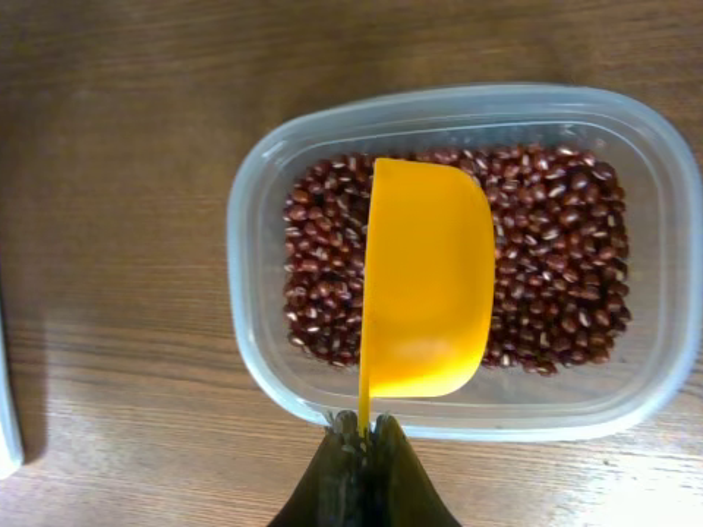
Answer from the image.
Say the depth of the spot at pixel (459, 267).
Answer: 4.2 in.
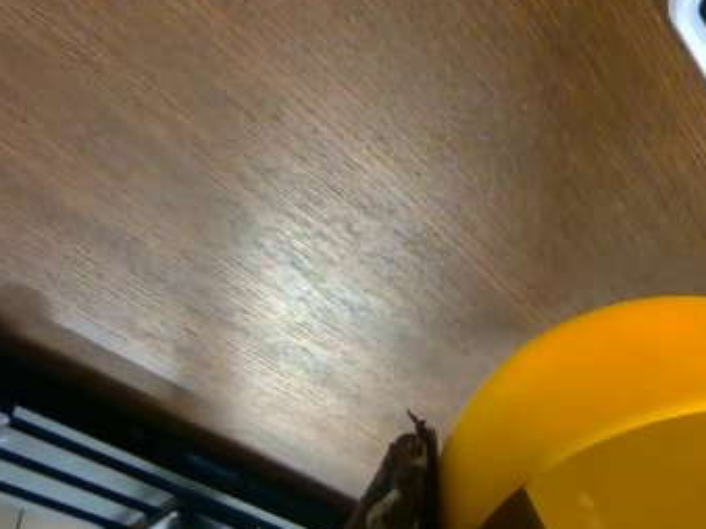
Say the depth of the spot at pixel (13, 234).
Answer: 9.6 in.
